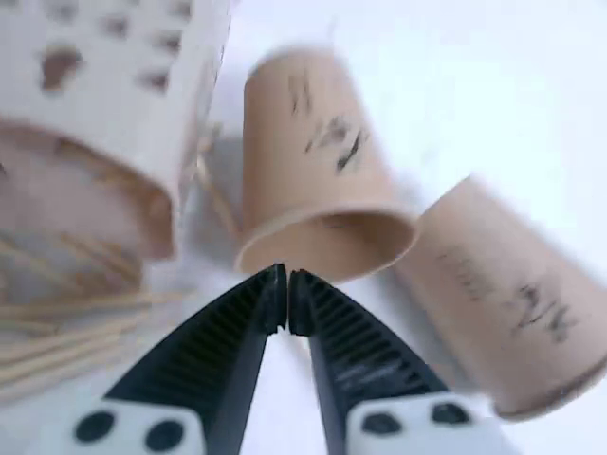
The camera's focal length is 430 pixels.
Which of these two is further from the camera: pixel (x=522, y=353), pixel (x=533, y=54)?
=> pixel (x=533, y=54)
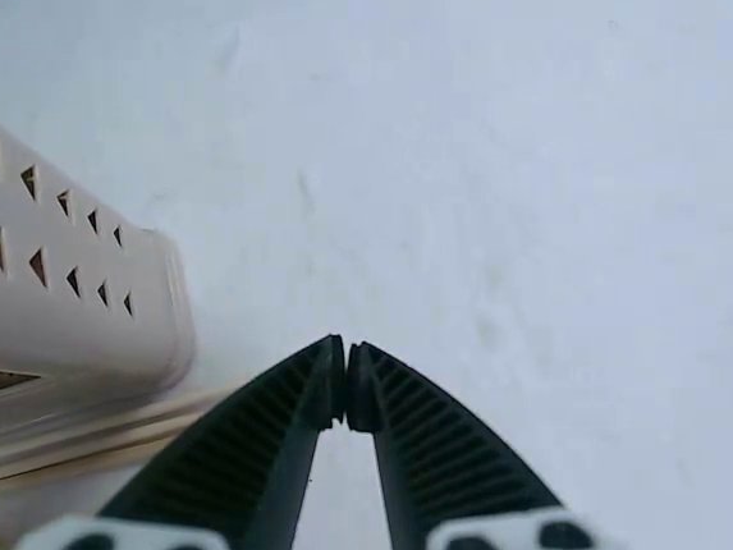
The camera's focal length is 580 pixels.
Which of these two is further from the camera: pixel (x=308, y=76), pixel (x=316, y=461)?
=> pixel (x=308, y=76)
